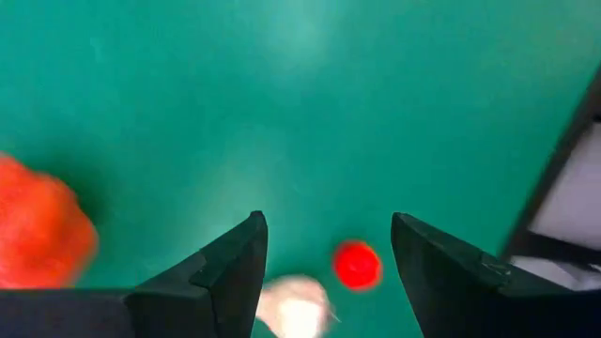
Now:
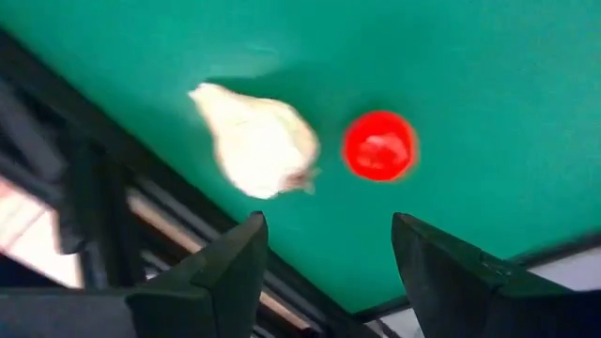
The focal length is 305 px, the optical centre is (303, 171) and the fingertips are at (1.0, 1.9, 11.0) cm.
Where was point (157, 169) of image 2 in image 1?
out of view
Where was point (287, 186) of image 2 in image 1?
[324, 328]
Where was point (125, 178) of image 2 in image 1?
out of view
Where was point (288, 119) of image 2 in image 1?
[299, 290]
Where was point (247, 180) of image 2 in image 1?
out of view
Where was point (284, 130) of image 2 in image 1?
[299, 298]
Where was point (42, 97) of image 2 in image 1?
out of view
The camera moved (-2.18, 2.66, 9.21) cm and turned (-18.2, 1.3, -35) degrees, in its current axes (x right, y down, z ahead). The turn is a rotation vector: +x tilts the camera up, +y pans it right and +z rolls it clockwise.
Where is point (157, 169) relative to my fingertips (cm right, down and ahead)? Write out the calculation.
Match in image 1: out of view, so can't triangulate
Estimated depth ≈ 17.3 cm
Right of the camera = (x - centre x) * depth / focal length = (157 - 303) * 17.3 / 305 = -8.3 cm
Down from the camera = (y - centre y) * depth / focal length = (169 - 171) * 17.3 / 305 = -0.1 cm
Offset = (right, down, depth) - fingertips = (-8.3, -0.1, 17.3) - (1.0, 1.9, 11.0) = (-9.3, -2.0, 6.3) cm
Between the fingers? no
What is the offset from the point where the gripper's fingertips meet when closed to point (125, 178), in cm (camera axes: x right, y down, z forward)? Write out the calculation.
Match in image 1: out of view, so can't triangulate
Estimated depth ≈ 16.1 cm
Right of the camera = (x - centre x) * depth / focal length = (125 - 303) * 16.1 / 305 = -9.4 cm
Down from the camera = (y - centre y) * depth / focal length = (178 - 171) * 16.1 / 305 = 0.4 cm
Offset = (right, down, depth) - fingertips = (-9.4, 0.4, 16.1) - (1.0, 1.9, 11.0) = (-10.4, -1.5, 5.1) cm
Between the fingers? no
